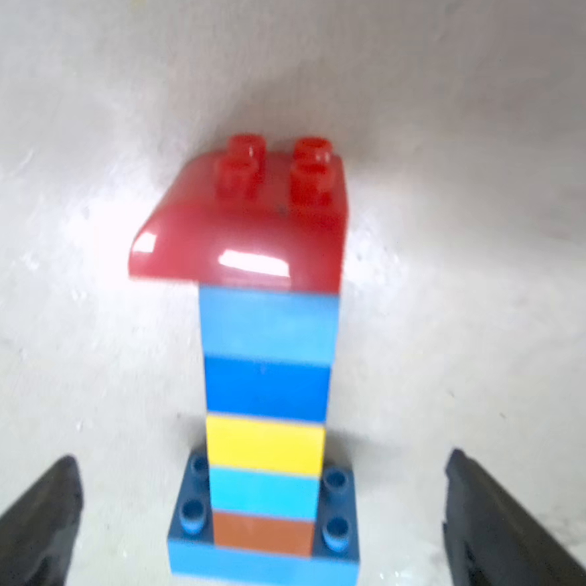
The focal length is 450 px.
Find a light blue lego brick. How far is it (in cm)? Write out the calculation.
Position in the image: (254, 326)
Edges: (200, 321), (336, 331)
Span in pixels = √((336 − 200)² + (331 − 321)²) = 136 px
Real span ≈ 3.1 cm
Distance from the camera = focal length × real span ÷ span in pixels = 450 × 3.1 ÷ 136 = 10.3 cm
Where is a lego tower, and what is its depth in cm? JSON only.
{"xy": [245, 227], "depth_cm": 9.1}
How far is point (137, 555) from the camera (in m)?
0.214
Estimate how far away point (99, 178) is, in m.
0.127
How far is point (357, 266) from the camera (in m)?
0.132
